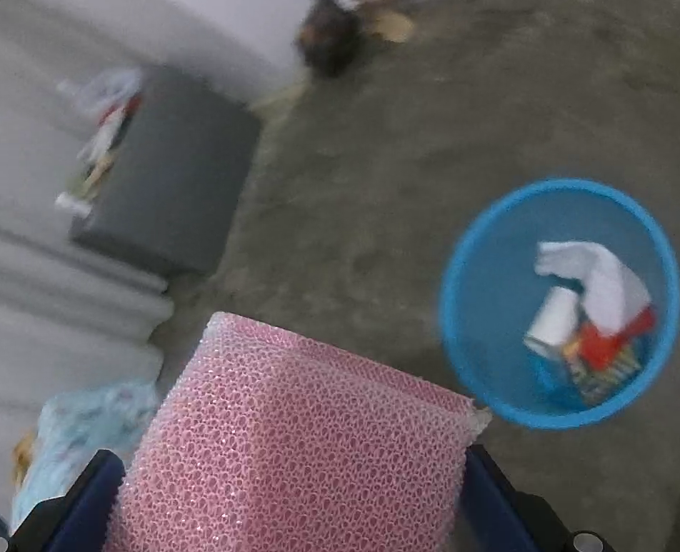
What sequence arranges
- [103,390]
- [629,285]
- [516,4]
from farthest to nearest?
[516,4] → [103,390] → [629,285]

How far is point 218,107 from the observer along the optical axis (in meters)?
1.27

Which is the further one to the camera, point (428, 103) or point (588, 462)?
point (428, 103)

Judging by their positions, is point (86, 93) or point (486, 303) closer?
point (486, 303)

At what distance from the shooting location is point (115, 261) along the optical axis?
1298 millimetres

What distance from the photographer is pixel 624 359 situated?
0.44 metres

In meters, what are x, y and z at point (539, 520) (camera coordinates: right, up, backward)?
(0.043, -0.049, -0.076)

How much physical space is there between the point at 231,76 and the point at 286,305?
844 millimetres

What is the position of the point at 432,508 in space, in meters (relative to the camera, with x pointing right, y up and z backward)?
(0.024, -0.054, -0.094)

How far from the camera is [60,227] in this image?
120.2cm

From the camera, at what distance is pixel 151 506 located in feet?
0.28

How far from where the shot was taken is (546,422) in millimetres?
343

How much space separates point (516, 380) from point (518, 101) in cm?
56.7

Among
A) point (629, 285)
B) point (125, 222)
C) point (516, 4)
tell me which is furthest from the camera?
point (125, 222)

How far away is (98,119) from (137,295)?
590 mm

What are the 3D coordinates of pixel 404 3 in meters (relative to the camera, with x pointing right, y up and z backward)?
(0.202, 0.785, -1.094)

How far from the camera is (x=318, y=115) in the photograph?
120.6 centimetres

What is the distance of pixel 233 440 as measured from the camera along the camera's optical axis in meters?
0.10

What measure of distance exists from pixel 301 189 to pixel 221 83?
0.59 m

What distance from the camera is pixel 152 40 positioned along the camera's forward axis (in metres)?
1.21

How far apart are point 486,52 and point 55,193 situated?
4.203 feet

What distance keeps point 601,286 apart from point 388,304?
0.41 metres

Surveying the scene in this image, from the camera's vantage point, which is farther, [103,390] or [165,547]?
[103,390]
